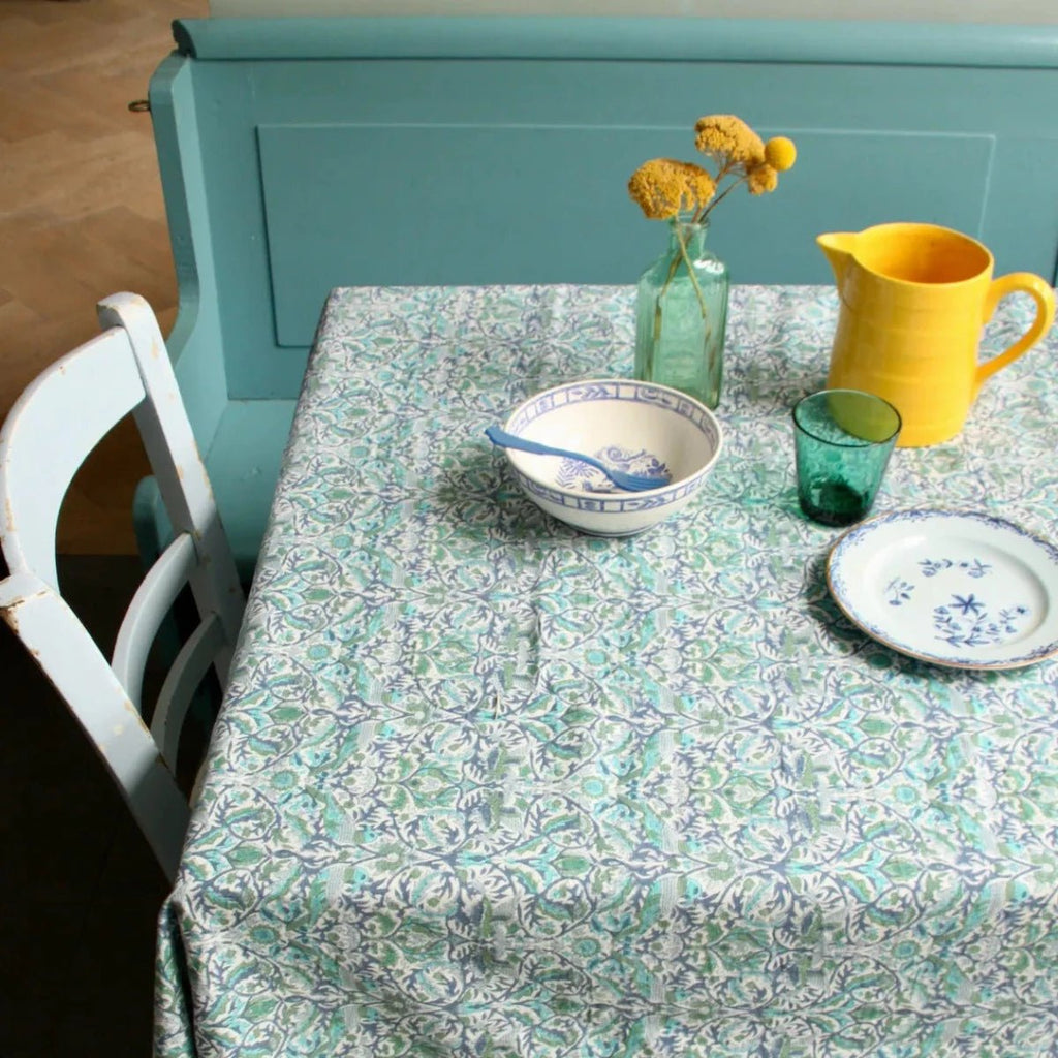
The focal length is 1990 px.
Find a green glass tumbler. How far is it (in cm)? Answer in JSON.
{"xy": [841, 453], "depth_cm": 140.0}
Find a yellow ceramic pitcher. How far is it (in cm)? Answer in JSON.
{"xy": [921, 320], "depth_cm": 144.5}
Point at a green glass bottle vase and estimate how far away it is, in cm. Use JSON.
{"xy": [684, 316], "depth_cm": 152.5}
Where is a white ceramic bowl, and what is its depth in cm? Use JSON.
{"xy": [619, 444], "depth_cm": 149.4}
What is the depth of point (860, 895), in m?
1.172
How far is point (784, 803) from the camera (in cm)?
121.6
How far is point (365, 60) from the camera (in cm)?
194.1
